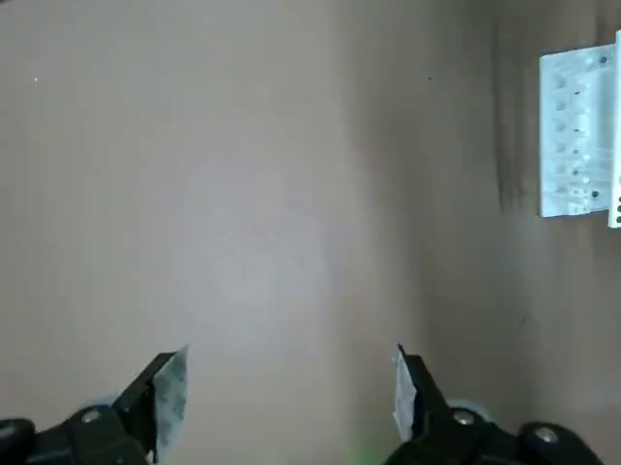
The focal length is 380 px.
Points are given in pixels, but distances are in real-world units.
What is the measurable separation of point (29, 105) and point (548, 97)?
2.372 ft

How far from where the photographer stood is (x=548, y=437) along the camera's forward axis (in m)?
0.087

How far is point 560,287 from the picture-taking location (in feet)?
1.879

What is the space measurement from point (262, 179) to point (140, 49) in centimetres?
24.1

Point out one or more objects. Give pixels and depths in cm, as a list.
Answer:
- rack (576,136): 50.8 cm

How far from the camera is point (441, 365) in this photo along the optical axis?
0.607m

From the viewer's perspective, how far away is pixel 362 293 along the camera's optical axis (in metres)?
0.583

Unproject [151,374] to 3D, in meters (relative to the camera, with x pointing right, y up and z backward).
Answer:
(-0.052, -0.044, -0.121)

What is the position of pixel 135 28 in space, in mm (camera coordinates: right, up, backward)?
(-240, 284, -506)

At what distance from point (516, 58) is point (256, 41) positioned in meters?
0.352

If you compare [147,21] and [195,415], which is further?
[195,415]

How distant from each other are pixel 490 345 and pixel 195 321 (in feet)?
1.549

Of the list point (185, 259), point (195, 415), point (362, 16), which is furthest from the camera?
point (195, 415)

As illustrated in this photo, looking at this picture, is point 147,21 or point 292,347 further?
point 292,347

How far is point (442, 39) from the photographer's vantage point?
19.68 inches

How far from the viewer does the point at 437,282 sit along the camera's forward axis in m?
0.576

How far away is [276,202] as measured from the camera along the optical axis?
0.555 m

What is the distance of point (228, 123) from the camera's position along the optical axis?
0.531m
